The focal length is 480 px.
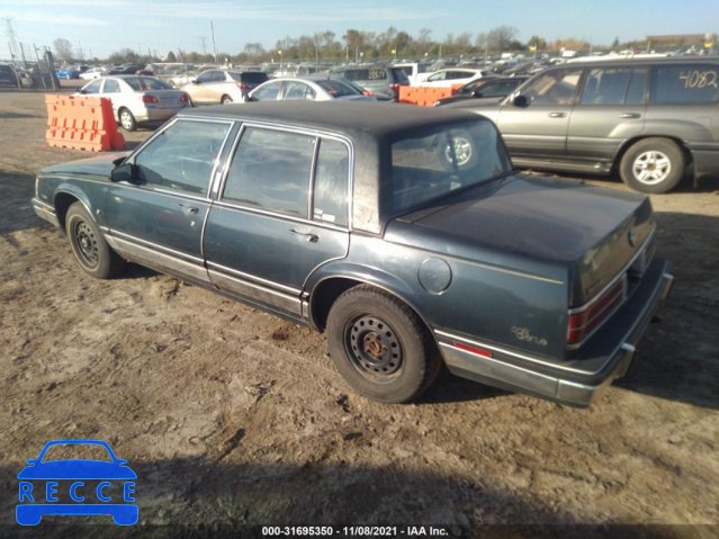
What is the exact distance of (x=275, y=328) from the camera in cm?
396

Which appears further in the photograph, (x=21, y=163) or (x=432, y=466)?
(x=21, y=163)

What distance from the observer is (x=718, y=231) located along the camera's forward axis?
5.39 metres

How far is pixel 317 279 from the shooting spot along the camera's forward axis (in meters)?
3.04

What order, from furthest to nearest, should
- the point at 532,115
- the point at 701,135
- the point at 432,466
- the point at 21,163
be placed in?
the point at 21,163 > the point at 532,115 > the point at 701,135 > the point at 432,466

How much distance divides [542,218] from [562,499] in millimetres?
1446

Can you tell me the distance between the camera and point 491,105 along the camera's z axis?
26.8 ft

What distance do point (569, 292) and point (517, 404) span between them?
1059 millimetres

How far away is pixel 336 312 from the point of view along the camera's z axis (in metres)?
3.02

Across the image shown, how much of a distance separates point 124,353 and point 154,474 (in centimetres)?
135

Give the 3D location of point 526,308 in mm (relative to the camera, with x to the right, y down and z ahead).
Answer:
(801, 189, 2317)

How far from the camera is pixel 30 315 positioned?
4157 millimetres

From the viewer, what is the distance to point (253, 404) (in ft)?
10.0

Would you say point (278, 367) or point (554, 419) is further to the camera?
point (278, 367)

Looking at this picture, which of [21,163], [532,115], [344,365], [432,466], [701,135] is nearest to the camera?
[432,466]

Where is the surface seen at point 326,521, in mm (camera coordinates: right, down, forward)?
(-151, 1169, 2234)

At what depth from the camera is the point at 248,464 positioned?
2.57 m

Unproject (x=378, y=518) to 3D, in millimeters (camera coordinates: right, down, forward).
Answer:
(89, 1157, 2242)

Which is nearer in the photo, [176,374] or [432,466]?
[432,466]

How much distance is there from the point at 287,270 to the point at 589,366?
1.86m

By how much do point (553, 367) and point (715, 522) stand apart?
3.06ft

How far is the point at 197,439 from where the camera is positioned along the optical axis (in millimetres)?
2772

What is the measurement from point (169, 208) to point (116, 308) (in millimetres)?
1165
